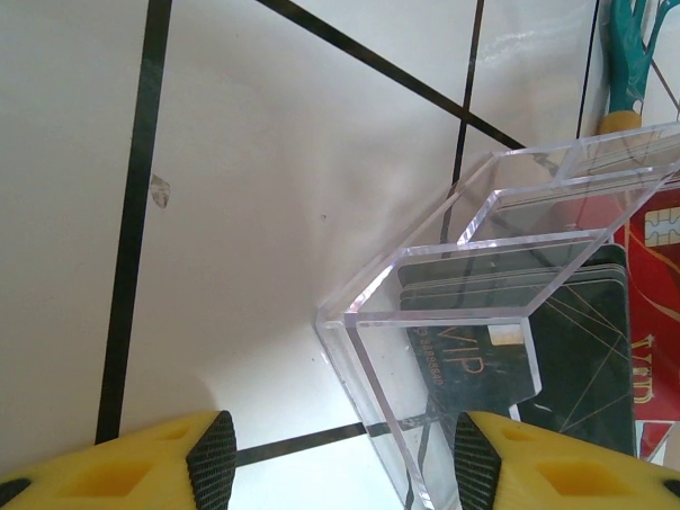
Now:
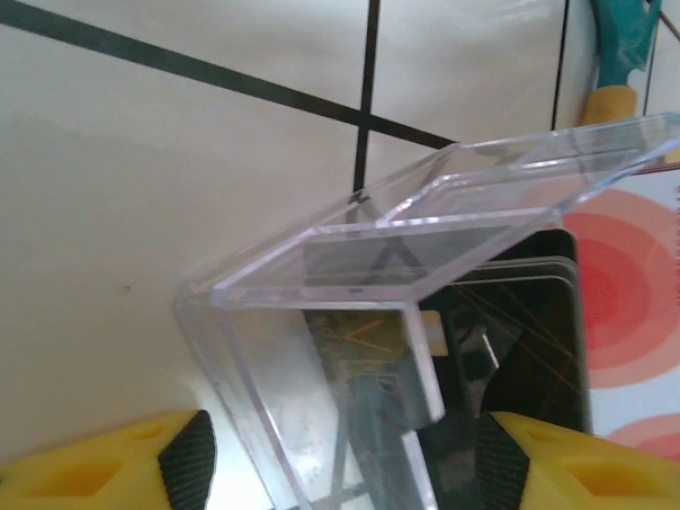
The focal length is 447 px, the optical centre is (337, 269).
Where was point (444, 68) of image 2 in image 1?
[513, 85]
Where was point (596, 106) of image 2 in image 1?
[610, 126]
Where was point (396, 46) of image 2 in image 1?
[486, 65]
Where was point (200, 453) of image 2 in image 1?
on the gripper
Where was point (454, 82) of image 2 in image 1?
[518, 97]
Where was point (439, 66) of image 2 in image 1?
[510, 83]
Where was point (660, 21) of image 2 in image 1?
[650, 66]
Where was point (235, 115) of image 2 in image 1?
[395, 103]
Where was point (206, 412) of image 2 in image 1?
on the gripper
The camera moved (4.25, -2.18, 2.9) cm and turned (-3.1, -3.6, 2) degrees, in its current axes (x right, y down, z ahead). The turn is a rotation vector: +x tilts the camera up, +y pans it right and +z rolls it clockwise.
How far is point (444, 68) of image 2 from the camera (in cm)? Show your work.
In image 1: (513, 85)
Lens distortion: small
With the camera's turn undone = (513, 85) rotated by (3.1, 3.6, -2) degrees = (544, 44)
Shift in x = 544 - 444 = 100 px
Pixels from centre = 544 - 337 = 207 px
Depth = (focal length × move right - pixels from centre × move ahead) / shift = (447 × 4.25 - 207 × 2.9) / 100 = (1899.75 - 600.3) / 100 = 1299.45 / 100 = 13.0 cm
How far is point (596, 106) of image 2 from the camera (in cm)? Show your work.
In image 1: (610, 126)
Lens distortion: small
With the camera's turn undone = (610, 126) rotated by (3.1, 3.6, -2) degrees = (650, 81)
Shift in x = 650 - 596 = 54 px
Pixels from centre = 650 - 337 = 313 px
Depth = (focal length × move right - pixels from centre × move ahead) / shift = (447 × 4.25 - 313 × 2.9) / 54 = (1899.75 - 907.7) / 54 = 992.05 / 54 = 18.4 cm
